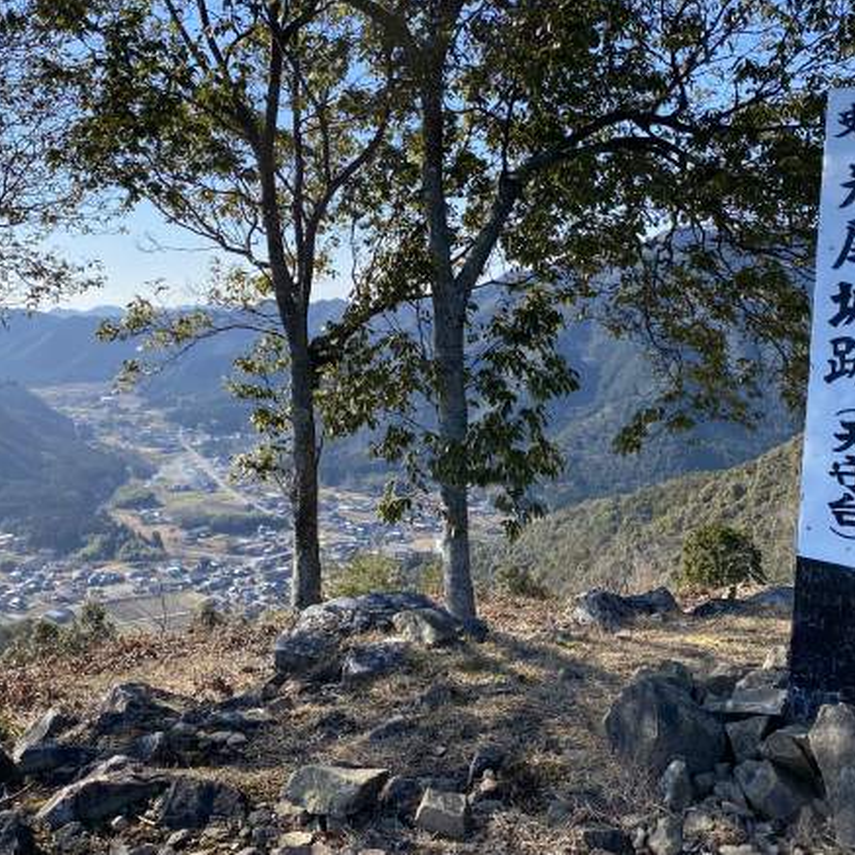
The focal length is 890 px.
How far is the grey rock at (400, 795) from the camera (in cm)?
531.6
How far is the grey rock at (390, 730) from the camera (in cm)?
664.8
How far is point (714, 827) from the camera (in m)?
4.809
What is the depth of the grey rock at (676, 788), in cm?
512.9
